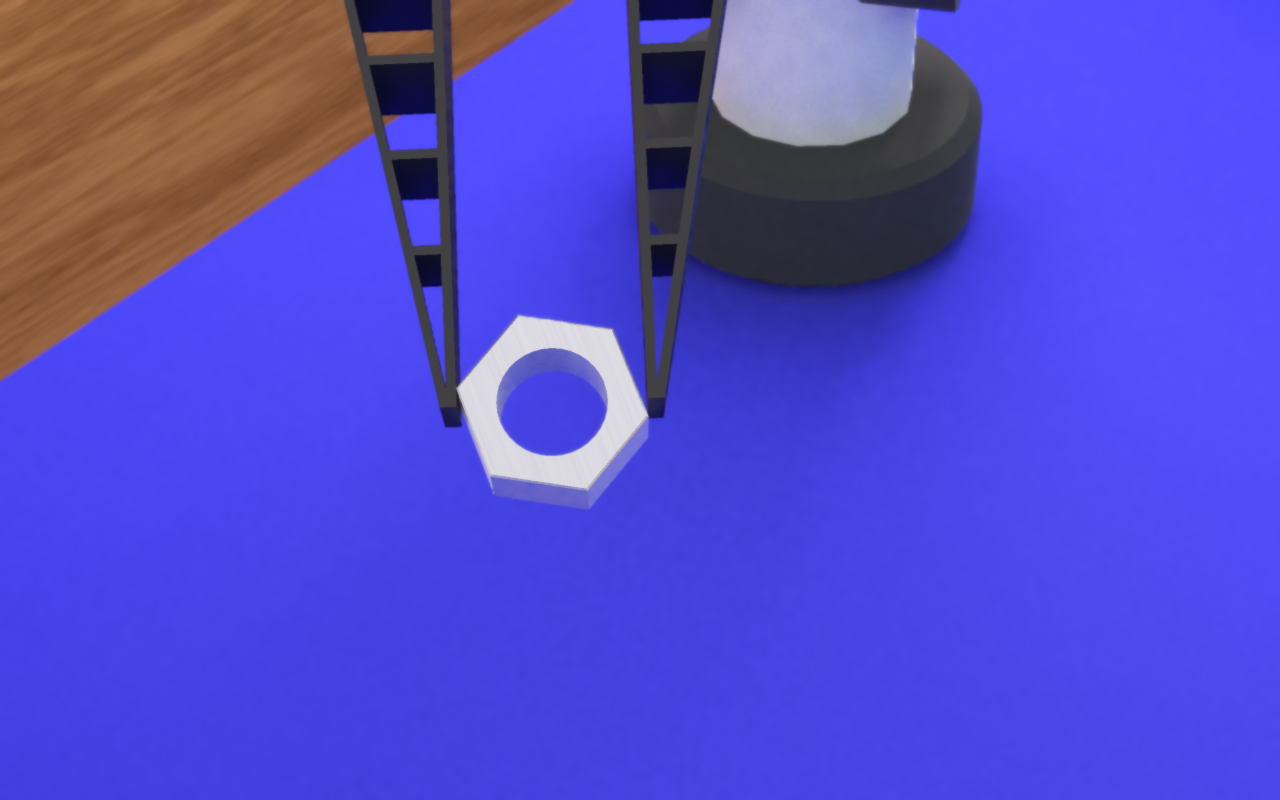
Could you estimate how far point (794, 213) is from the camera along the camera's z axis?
27.49 inches

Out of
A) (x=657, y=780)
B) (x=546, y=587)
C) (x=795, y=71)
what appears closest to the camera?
(x=657, y=780)

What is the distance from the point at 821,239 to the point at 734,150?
0.033m

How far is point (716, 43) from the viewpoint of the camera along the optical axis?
16.37 inches

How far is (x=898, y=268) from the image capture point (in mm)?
716

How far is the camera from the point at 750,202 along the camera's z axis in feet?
2.295

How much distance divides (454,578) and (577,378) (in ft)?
0.263

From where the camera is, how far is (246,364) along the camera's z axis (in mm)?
692

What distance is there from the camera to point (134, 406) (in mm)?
678

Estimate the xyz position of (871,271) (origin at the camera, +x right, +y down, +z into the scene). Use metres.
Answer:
(0.062, -0.034, 0.712)

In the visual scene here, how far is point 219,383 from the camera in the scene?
2.249ft

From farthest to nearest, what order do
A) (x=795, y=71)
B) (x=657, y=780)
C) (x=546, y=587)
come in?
(x=795, y=71) → (x=546, y=587) → (x=657, y=780)

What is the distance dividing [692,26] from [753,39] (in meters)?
0.130

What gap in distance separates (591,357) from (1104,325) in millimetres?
325

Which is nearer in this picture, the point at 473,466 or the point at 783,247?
the point at 473,466

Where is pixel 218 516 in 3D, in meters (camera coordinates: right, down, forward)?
(-0.102, 0.028, 0.646)

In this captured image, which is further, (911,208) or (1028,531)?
(911,208)

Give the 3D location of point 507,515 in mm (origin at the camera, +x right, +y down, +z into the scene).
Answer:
(-32, 28, 646)

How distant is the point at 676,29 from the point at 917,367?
177mm

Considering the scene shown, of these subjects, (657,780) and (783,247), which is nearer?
(657,780)

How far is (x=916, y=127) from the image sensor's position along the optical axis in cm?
71.5

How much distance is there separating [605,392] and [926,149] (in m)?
0.313

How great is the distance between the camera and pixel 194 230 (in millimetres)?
1210
